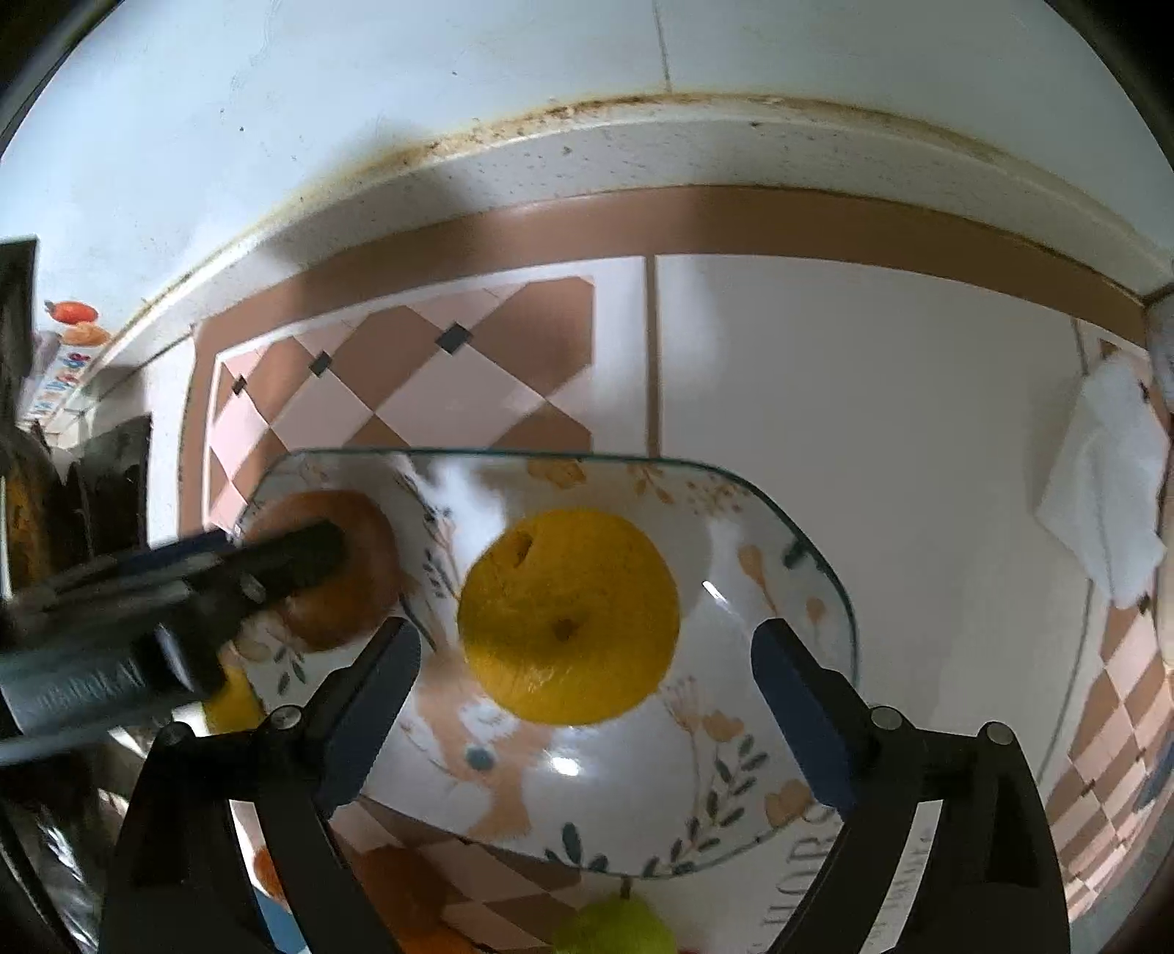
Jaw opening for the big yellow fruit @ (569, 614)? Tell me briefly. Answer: Just about 5.5 cm.
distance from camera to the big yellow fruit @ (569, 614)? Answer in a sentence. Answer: It's 10.1 cm away.
